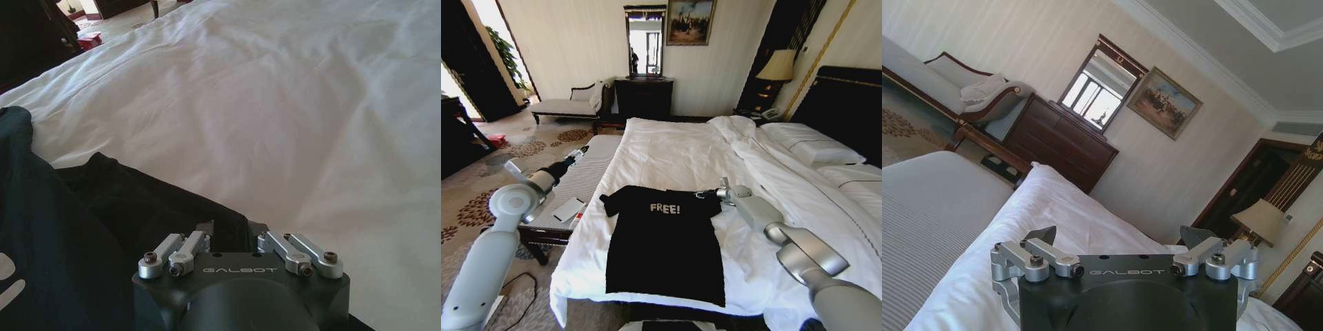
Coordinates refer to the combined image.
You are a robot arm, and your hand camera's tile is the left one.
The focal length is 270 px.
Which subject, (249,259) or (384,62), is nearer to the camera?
(249,259)

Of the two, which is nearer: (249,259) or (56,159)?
(249,259)

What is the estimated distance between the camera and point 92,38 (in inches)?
120.55

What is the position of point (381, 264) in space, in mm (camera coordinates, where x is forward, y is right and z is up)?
(177, 109, -65)

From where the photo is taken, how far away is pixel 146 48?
1.810 ft

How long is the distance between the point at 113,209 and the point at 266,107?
0.202 metres

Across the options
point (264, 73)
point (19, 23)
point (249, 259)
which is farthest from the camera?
point (19, 23)

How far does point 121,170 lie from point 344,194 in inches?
8.44

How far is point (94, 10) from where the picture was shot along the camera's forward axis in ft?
13.627

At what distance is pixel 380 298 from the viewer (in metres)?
0.162

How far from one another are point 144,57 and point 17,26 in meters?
3.012

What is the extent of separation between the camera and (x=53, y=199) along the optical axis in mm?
247

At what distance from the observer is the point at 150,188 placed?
0.261 meters

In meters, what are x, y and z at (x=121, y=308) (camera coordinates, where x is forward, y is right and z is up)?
(0.184, -0.066, -0.097)

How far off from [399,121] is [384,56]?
129mm

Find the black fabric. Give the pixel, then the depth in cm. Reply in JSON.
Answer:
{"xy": [104, 227], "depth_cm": 22.8}

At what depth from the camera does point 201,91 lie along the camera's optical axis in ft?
1.232

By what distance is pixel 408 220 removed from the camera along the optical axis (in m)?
0.194
